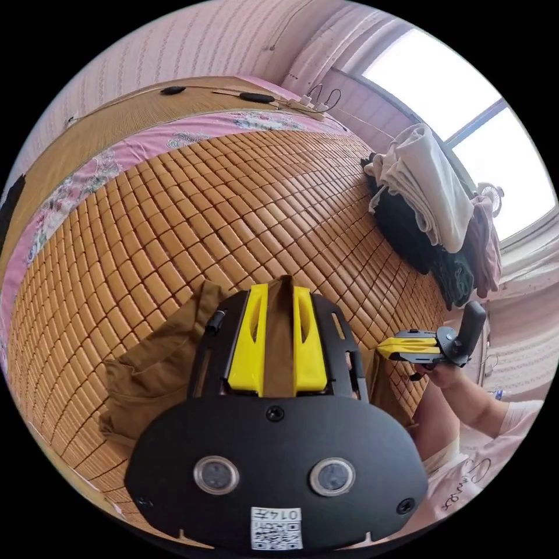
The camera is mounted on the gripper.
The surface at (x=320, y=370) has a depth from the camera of 0.066 meters.
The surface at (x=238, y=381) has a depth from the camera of 0.060 meters.
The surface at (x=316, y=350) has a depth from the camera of 0.075 meters.
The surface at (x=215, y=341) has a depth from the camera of 0.076 meters.
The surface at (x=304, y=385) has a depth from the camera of 0.060 meters.
